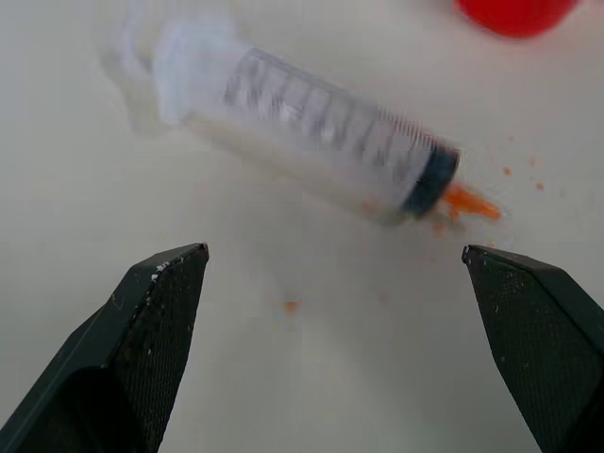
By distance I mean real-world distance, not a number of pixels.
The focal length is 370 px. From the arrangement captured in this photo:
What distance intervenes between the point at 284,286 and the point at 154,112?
0.342 feet

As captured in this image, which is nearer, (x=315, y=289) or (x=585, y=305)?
(x=585, y=305)

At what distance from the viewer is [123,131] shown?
170 millimetres

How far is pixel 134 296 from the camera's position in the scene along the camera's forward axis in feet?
0.217

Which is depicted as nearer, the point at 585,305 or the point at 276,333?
the point at 585,305

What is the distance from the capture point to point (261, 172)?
17.5 centimetres

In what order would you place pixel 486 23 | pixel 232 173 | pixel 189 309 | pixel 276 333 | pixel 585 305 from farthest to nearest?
pixel 486 23 → pixel 232 173 → pixel 276 333 → pixel 189 309 → pixel 585 305

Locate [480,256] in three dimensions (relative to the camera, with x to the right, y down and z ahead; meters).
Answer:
(0.043, 0.007, 0.090)

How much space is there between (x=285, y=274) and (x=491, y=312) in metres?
0.085

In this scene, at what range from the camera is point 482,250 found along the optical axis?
0.091 metres

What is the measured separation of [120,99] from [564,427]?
0.197 m

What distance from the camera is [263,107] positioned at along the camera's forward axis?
0.152m

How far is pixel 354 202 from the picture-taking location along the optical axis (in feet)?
0.578

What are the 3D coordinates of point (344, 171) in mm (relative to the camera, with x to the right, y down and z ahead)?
(18, -24, 159)

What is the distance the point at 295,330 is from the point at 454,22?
217 millimetres

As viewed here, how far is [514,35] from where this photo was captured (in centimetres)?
23.3

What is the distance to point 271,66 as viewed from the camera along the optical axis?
0.504 feet

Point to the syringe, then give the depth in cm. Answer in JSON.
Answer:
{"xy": [310, 131], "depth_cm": 15.2}
